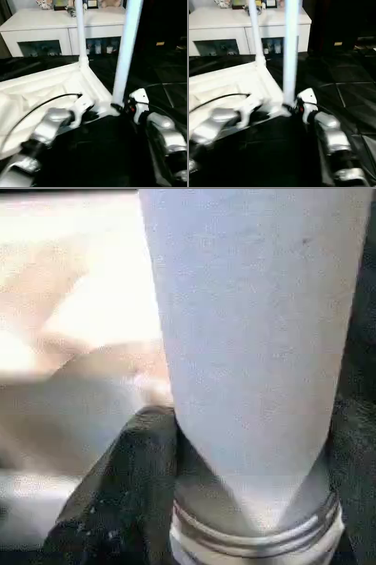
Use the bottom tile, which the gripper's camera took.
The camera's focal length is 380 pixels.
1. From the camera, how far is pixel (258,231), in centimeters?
5.8 centimeters.
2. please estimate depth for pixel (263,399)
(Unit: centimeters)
7.4 centimeters.
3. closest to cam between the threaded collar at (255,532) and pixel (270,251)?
Pixel (270,251).
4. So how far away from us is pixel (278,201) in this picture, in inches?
2.2 inches.
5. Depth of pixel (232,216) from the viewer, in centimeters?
5.8 centimeters.
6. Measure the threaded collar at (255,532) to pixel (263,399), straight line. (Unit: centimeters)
4.1 centimeters.
